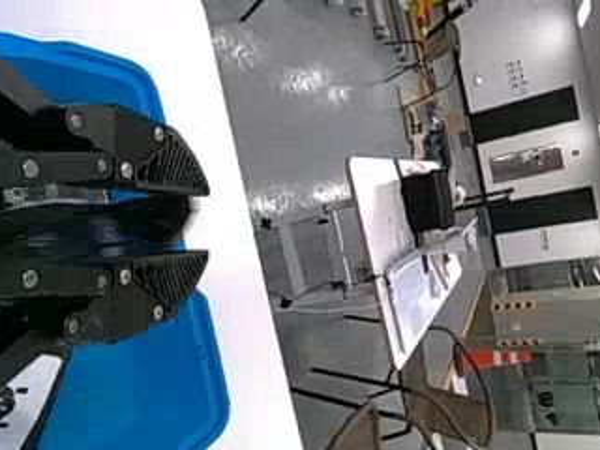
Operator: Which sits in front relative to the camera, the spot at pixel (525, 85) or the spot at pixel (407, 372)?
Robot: the spot at pixel (407, 372)
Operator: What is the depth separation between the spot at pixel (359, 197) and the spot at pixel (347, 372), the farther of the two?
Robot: 4.0 ft
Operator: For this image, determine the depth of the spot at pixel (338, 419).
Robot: 6.9 ft
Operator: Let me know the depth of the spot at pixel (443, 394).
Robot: 7.0 ft
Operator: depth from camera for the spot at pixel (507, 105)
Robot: 29.6 ft
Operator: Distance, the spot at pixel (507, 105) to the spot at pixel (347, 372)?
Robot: 29.2 ft
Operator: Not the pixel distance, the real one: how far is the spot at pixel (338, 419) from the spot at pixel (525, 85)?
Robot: 30.4 ft
